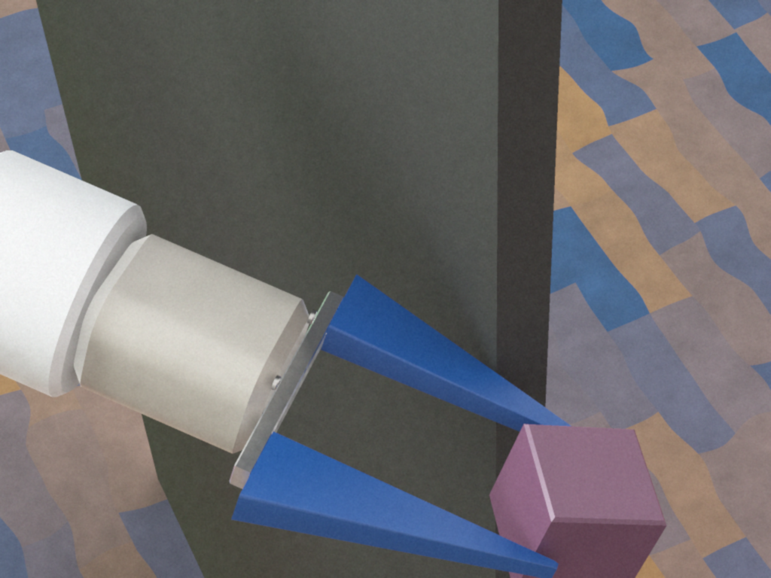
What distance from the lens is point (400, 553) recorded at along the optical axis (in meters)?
0.871

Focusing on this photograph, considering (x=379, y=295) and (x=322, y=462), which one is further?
(x=379, y=295)

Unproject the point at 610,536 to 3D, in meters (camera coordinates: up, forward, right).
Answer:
(-0.078, 0.558, 0.071)

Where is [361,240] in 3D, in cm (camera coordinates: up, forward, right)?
(2.0, 71.7, -1.0)

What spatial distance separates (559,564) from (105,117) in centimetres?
79.3

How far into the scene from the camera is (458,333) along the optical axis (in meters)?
0.636

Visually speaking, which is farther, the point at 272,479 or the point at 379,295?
the point at 379,295

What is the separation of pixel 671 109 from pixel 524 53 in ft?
5.879

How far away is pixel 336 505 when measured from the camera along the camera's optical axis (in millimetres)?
547

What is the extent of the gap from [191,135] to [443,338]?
0.408 meters

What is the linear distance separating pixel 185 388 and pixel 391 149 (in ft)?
0.408

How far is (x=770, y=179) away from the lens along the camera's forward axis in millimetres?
2172

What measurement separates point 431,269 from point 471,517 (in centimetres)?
12.6

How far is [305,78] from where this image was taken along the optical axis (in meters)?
0.707

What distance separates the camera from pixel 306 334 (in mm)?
597

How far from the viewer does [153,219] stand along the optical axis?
1.241 m

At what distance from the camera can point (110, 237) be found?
1.847ft

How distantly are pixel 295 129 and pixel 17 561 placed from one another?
1.221 m

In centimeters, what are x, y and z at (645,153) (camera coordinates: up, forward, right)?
(16.9, 221.0, 32.4)

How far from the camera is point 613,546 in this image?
0.563 m

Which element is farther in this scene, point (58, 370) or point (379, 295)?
point (379, 295)
